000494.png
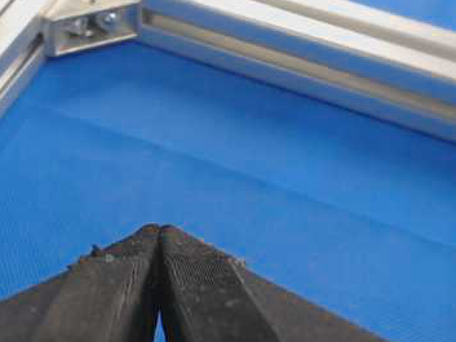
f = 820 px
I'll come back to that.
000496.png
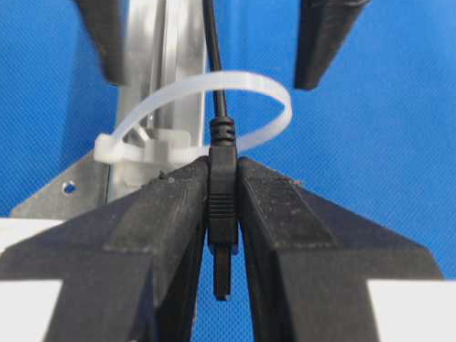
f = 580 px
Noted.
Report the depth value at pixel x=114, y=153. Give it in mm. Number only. 175
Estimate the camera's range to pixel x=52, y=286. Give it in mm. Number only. 67
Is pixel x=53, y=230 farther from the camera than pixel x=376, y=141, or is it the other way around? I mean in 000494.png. pixel x=376, y=141
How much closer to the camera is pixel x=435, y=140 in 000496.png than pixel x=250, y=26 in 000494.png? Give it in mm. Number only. 87
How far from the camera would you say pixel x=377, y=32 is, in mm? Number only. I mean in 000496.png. 249
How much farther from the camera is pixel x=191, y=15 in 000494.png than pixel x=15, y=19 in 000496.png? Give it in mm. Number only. 93
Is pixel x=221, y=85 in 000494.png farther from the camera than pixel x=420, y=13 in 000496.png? Yes
